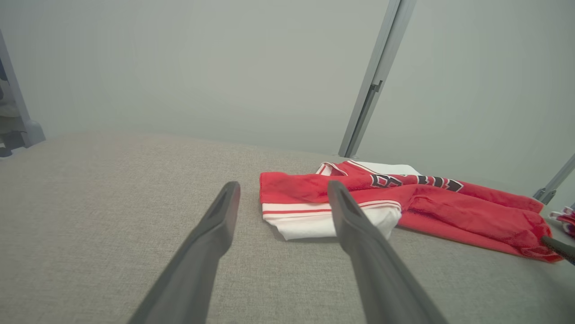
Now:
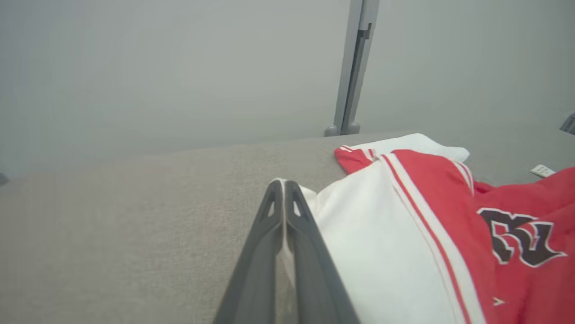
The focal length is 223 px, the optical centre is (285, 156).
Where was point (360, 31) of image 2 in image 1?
[372, 85]
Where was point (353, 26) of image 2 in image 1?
[368, 80]
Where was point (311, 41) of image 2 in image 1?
[333, 83]
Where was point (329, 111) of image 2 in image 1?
[336, 142]
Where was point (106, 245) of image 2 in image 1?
[178, 182]
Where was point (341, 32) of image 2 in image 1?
[358, 81]
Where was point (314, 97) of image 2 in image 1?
[327, 127]
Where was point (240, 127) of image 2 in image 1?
[260, 138]
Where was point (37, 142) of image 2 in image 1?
[86, 111]
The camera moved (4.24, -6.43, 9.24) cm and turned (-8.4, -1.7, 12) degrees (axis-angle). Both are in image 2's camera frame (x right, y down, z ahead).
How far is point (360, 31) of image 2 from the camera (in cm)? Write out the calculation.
Same point in image 1: (372, 85)
Lens distortion: small
Without the rotation = (372, 85) rotated by (8.4, 1.7, -12) degrees = (364, 27)
Shift in x = 364 − 360 = 4 px, too small to triangulate
Estimated depth ≈ 52.8 cm
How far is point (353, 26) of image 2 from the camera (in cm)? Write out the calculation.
Same point in image 1: (368, 80)
Lens distortion: small
Without the rotation = (368, 80) rotated by (8.4, 1.7, -12) degrees = (359, 22)
Shift in x = 359 − 353 = 6 px, too small to triangulate
Estimated depth ≈ 51.4 cm
